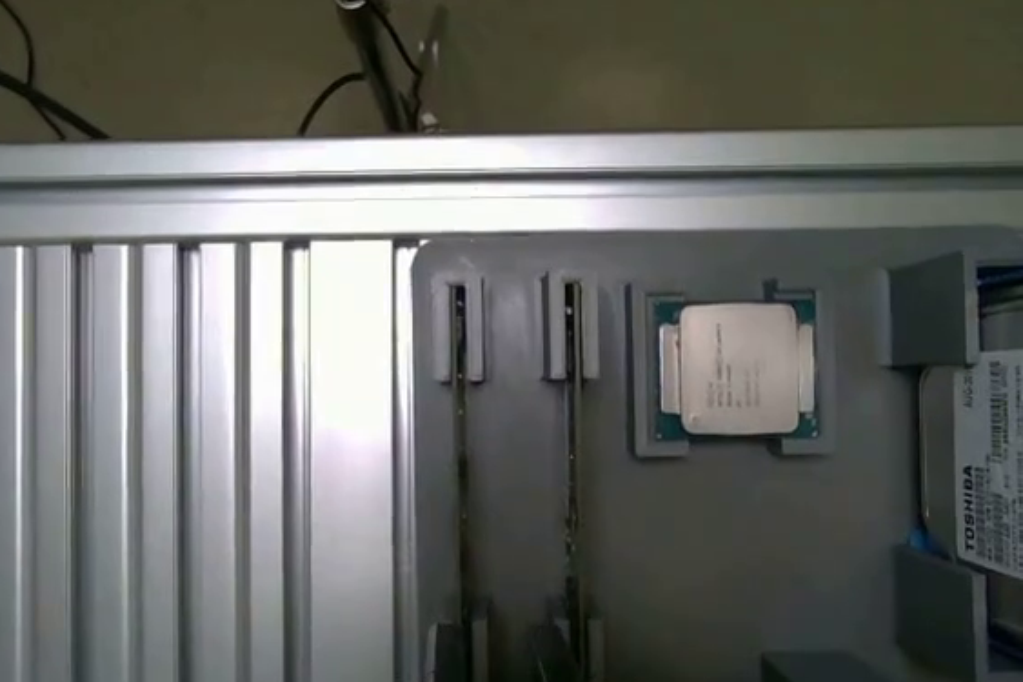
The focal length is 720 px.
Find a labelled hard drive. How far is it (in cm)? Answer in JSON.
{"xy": [991, 464], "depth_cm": 19.9}
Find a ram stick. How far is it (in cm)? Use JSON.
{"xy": [460, 464], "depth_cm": 24.3}
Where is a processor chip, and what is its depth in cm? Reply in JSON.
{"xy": [742, 366], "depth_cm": 22.8}
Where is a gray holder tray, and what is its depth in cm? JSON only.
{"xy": [716, 553], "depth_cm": 24.0}
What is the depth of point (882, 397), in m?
0.24
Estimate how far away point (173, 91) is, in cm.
106.1
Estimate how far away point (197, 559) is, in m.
0.26
